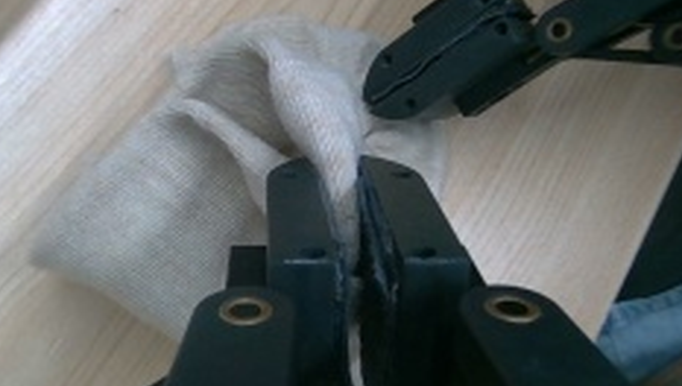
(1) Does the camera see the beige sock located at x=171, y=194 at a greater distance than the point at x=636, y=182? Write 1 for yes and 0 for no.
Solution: 0
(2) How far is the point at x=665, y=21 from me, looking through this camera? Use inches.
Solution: 5.1 inches
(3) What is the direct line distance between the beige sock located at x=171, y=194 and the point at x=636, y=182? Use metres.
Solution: 0.143 metres
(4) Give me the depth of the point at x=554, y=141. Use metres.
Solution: 0.194 metres
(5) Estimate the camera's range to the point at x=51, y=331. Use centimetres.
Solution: 14.1 centimetres
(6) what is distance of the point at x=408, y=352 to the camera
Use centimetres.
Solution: 8.4 centimetres
